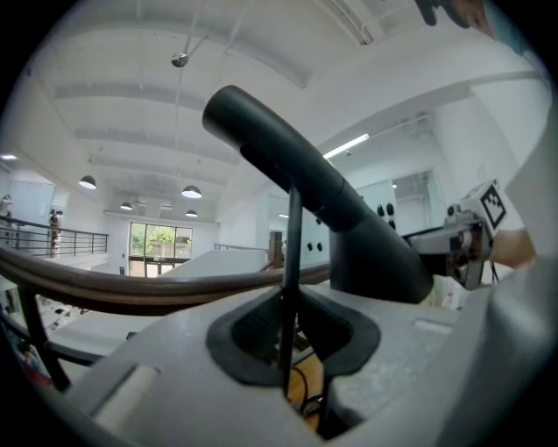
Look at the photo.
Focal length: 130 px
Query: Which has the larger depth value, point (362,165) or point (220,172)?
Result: Point (220,172) is further away.
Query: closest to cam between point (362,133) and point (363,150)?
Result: Closer: point (362,133)
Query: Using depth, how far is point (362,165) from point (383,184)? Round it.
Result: It's about 71 centimeters.
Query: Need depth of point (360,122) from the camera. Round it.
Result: The depth is 92 centimeters.
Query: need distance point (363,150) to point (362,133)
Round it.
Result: Around 208 centimeters, point to point.
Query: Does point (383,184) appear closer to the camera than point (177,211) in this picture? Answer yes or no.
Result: yes
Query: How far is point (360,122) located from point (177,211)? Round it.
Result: About 711 centimeters apart.
